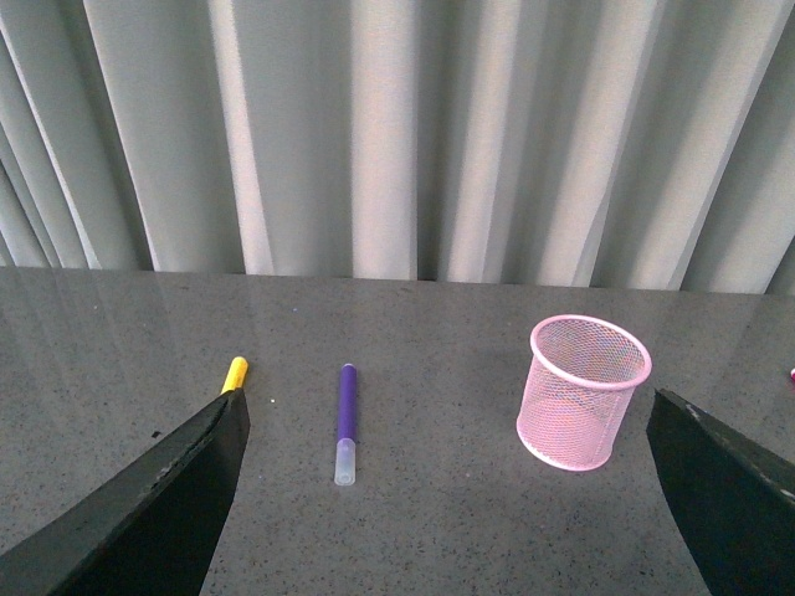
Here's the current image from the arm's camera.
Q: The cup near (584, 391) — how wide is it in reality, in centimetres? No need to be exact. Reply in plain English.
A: In reality, the cup near (584, 391) is 8 centimetres wide.
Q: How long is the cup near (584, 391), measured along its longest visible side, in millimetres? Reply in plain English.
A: A ruler laid along the cup near (584, 391) would read about 124 millimetres.
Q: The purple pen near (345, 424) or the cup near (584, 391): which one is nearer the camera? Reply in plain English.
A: Depth-wise, of the purple pen near (345, 424) and the cup near (584, 391), the nearer is the cup.
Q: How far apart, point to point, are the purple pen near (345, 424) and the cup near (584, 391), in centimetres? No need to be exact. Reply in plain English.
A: The vector from the purple pen near (345, 424) to the cup near (584, 391) has a length of 20 centimetres.
